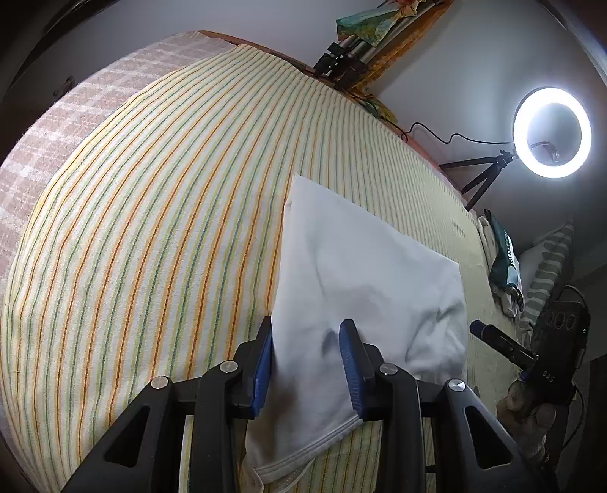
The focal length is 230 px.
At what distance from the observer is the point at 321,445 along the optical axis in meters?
0.10

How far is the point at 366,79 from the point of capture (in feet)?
1.05

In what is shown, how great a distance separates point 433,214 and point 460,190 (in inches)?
15.00

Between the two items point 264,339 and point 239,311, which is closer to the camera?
point 264,339

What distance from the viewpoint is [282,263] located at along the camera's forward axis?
0.451ft

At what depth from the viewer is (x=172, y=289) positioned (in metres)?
0.10

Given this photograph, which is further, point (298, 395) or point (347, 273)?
point (347, 273)

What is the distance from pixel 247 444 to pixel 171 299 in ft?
0.28

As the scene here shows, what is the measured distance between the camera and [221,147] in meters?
0.15

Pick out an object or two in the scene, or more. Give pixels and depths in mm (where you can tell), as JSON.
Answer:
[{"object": "striped bedspread", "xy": [152, 212], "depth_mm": 111}, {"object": "small white garment", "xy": [360, 288], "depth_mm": 153}, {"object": "ring light", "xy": [552, 133]}]

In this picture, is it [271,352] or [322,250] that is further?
[322,250]

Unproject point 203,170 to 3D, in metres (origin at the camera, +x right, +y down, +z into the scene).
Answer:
(-0.069, -0.062, 0.138)

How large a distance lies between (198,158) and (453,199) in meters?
0.49

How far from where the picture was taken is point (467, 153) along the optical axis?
1.439 feet

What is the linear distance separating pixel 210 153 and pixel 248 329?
0.408 feet

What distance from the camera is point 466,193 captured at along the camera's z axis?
0.56 meters

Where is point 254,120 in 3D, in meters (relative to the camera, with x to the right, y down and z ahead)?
(-0.047, -0.130, 0.182)

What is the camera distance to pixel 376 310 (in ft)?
0.50
